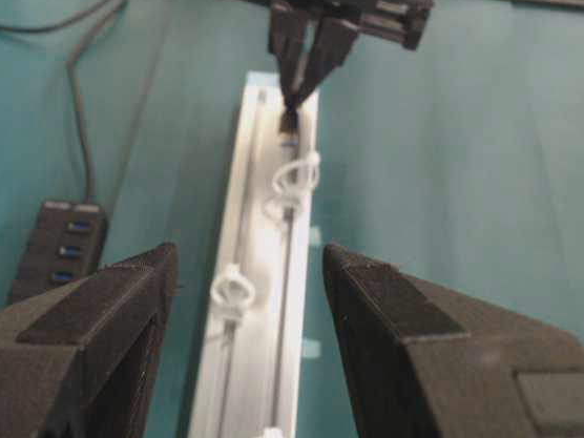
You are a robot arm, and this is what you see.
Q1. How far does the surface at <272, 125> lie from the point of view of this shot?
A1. I'd estimate 53.2 centimetres.

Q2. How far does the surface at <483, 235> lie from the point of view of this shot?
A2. I'd estimate 51.4 centimetres.

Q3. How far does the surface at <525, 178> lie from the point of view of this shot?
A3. I'd estimate 55.2 centimetres.

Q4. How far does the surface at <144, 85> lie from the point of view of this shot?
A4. I'd estimate 57.6 centimetres.

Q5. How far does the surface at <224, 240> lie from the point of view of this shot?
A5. I'd estimate 46.2 centimetres.

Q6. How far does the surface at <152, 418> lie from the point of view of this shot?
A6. I'd estimate 40.0 centimetres.

